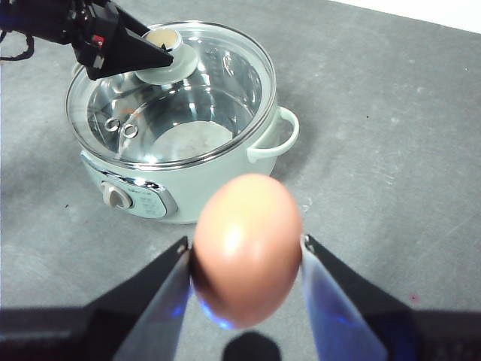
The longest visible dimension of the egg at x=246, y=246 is 5.5 centimeters.
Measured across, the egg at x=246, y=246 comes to 3.8 centimeters.
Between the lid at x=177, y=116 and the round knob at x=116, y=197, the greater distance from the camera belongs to the lid.
